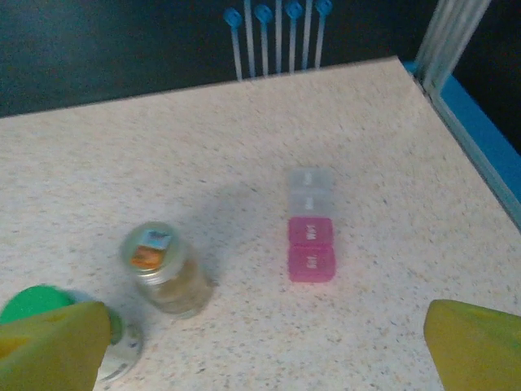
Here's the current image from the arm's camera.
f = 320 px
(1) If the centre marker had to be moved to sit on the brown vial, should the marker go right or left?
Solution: left
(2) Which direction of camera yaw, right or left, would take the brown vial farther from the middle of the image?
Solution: right
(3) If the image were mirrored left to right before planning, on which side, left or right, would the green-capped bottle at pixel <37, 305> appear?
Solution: right
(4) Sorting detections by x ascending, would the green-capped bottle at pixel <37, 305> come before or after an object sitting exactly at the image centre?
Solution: before
